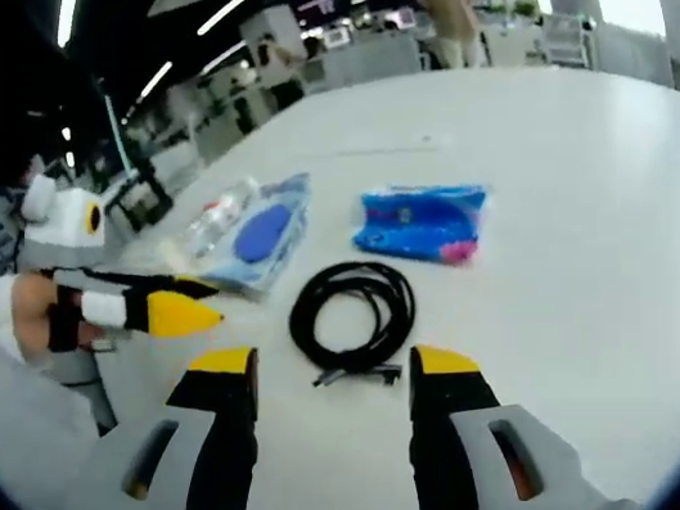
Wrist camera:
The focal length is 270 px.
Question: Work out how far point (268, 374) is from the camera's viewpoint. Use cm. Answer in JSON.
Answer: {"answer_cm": 22.0}

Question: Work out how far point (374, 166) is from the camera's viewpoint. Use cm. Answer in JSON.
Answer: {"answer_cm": 40.5}

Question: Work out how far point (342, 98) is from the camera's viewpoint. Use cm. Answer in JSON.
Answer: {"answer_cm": 81.2}

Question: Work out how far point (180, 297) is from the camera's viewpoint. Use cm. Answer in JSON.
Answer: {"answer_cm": 15.4}

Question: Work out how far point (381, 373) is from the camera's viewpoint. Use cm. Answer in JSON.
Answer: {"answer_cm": 17.6}

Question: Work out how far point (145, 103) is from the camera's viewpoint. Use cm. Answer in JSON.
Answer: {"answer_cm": 337.2}

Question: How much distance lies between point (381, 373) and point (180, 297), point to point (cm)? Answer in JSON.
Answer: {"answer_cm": 14.4}

